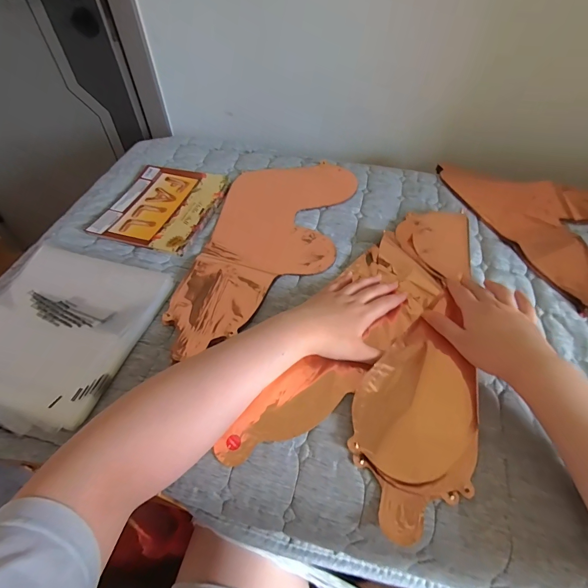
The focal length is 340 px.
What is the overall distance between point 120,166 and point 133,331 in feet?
1.310

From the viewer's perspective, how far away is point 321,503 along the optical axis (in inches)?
13.09

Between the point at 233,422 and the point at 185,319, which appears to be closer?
the point at 233,422

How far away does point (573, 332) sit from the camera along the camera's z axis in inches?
17.17

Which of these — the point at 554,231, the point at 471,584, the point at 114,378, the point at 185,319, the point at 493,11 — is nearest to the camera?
the point at 471,584

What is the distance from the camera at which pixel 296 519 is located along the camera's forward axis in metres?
0.342

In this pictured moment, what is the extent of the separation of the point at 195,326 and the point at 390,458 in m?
0.266

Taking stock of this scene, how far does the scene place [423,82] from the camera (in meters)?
0.770

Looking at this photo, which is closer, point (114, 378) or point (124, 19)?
point (114, 378)

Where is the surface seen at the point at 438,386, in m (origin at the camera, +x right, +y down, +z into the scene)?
(0.160, 0.102, 0.383)

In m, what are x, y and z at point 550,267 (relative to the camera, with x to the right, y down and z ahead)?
(0.374, -0.040, 0.500)

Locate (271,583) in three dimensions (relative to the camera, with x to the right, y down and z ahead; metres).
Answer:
(-0.030, 0.392, 0.478)

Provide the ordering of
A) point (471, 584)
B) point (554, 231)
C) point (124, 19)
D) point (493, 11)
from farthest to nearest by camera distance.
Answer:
1. point (124, 19)
2. point (493, 11)
3. point (554, 231)
4. point (471, 584)

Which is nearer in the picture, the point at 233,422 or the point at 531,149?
the point at 233,422

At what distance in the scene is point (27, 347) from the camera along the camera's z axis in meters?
0.414

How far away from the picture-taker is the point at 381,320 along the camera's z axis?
452 millimetres

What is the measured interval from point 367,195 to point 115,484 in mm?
536

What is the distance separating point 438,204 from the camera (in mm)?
596

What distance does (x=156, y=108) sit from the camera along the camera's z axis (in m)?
0.885

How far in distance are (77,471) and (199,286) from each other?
245mm

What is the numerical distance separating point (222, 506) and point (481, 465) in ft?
0.870

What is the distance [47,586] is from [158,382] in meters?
0.154

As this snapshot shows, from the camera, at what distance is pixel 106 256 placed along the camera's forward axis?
0.528 m
